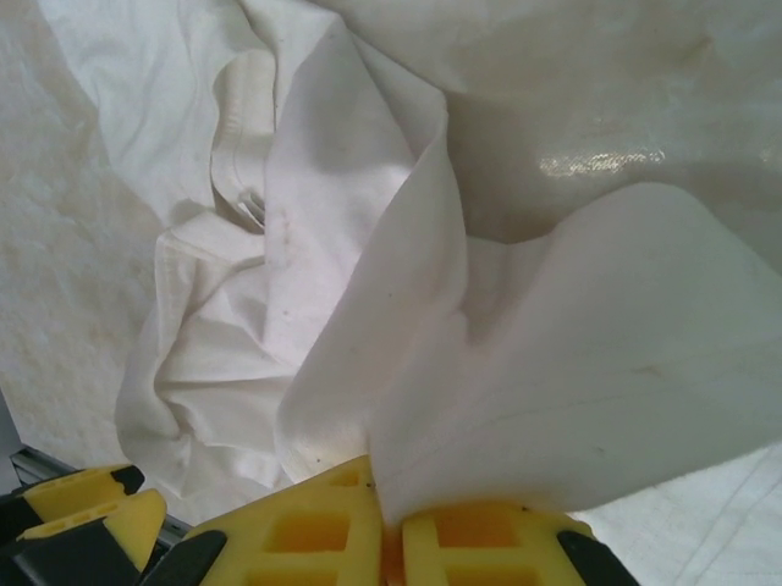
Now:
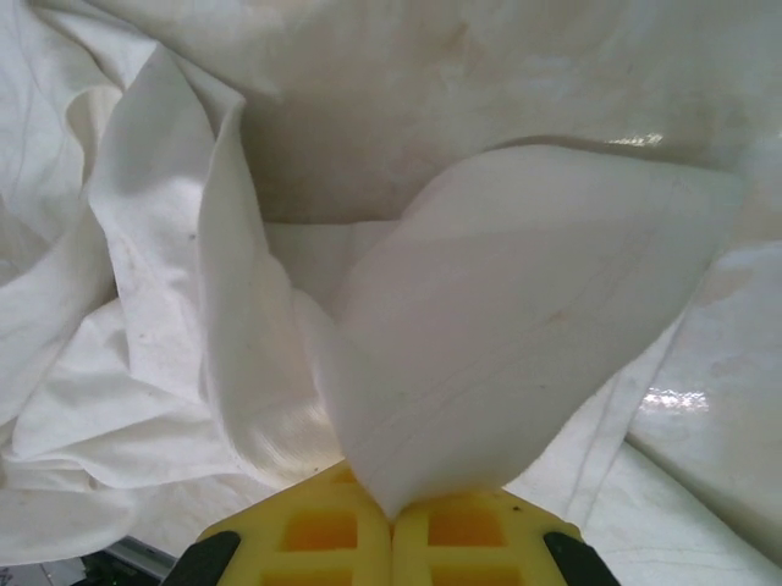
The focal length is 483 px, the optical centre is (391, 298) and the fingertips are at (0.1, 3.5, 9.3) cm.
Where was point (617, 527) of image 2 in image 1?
[763, 550]
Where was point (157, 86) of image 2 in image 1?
[338, 60]
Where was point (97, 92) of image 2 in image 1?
[245, 55]
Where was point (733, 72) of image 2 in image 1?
out of view
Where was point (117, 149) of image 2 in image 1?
[309, 122]
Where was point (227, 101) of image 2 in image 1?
[410, 88]
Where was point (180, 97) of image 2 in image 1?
[358, 75]
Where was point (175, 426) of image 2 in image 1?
[276, 389]
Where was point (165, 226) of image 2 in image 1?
[364, 210]
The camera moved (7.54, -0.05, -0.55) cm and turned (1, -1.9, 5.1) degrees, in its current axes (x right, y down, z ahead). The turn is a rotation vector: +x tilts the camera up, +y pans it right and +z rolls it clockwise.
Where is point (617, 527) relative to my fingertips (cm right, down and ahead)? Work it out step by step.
In image 1: (763, 550)
Lens distortion: small
Corrected for the turn = (763, 550) rotated by (-1, 1.9, -5.1) degrees = (815, 532)
Disparity in x = 815 - 617 = 198 px
Pixels from centre = 815 - 391 = 424 px
Depth = (focal length * move right - pixels from centre * move ahead) / disparity = (483 * 7.54 - 424 * (-0.55)) / 198 = (3641.82 - (-233.2)) / 198 = 3875.02 / 198 = 19.6 cm
Right of the camera: about 9.3 cm
Down from the camera: about 9.4 cm
From the fingertips = (right, down, depth) - fingertips = (9.3, 9.4, 19.6) - (0.1, 3.5, 9.3) = (9.2, 5.9, 10.3) cm
Between the fingers? no
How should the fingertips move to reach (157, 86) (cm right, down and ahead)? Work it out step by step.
In image 1: (338, 60)
Lens distortion: small
Corrected for the turn = (338, 60) rotated by (-1, 1.9, -5.1) degrees = (334, 76)
Disparity in x = 334 - 157 = 177 px
Pixels from centre = 334 - 391 = -57 px
Depth = (focal length * move right - pixels from centre * move ahead) / disparity = (483 * 7.54 - (-57) * (-0.55)) / 177 = (3641.82 - 31.35) / 177 = 3610.47 / 177 = 20.4 cm
Right of the camera: about -10.0 cm
Down from the camera: about -9.1 cm
From the fingertips = (right, down, depth) - fingertips = (-10.0, -9.1, 20.4) - (0.1, 3.5, 9.3) = (-10.1, -12.6, 11.1) cm
Between the fingers? no
